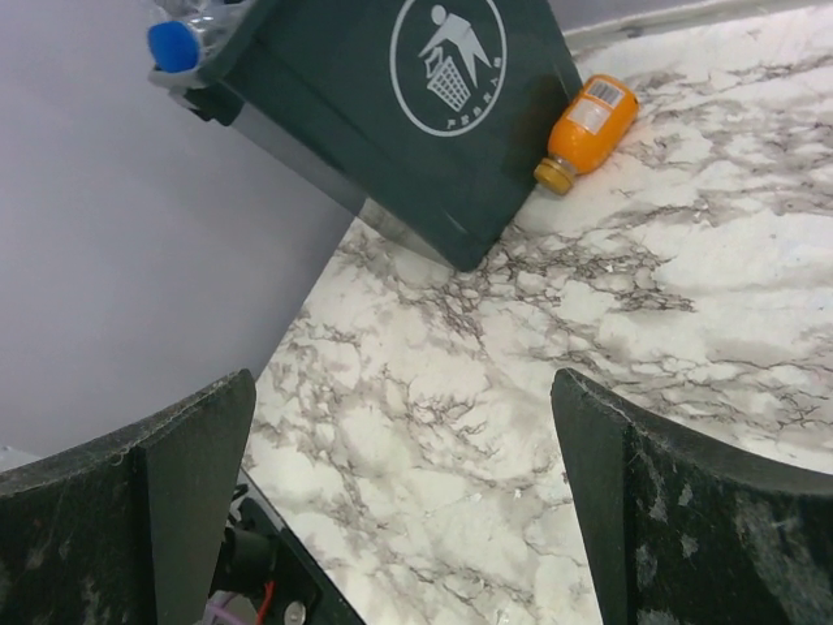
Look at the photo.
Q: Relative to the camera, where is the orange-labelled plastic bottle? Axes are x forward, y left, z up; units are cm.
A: [50.8, -18.0, 20.0]
